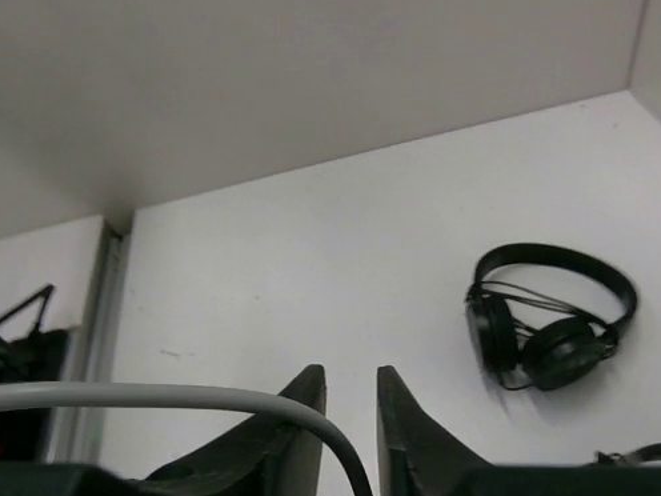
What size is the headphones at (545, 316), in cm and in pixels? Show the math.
Real size ≈ 14.1 cm
Edges: (468, 316), (632, 316)
Size in pixels = 632 - 468 = 164 px
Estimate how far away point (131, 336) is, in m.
0.571
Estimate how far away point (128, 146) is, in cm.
64.5
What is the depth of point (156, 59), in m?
0.578
